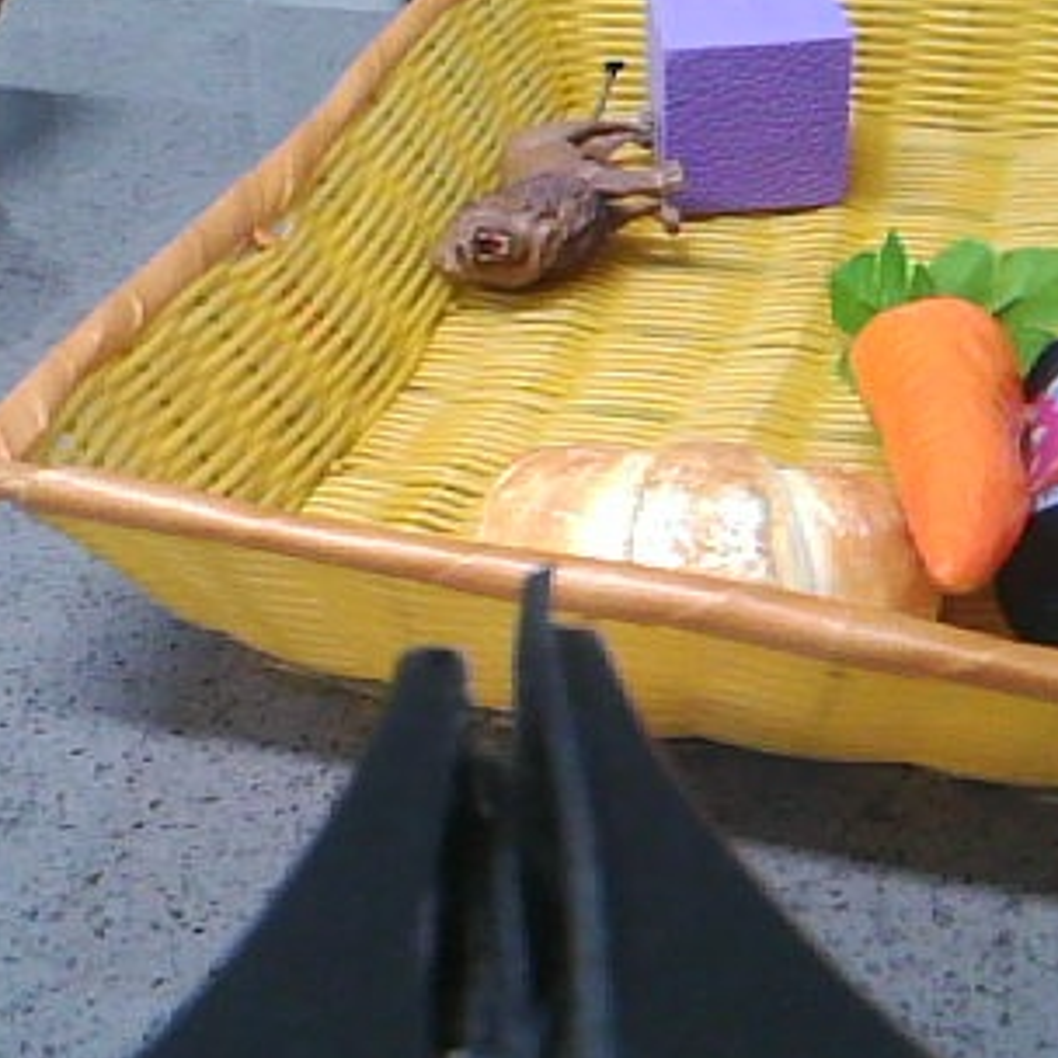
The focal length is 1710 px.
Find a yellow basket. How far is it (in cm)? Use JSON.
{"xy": [241, 259], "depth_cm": 45.7}
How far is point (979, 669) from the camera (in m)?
0.290
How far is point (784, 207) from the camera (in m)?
0.568
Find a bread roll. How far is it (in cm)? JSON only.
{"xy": [704, 516], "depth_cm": 33.1}
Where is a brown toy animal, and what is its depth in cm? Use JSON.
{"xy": [537, 207], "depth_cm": 51.6}
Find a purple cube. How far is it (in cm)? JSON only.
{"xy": [746, 92], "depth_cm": 54.3}
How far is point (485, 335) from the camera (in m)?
0.512
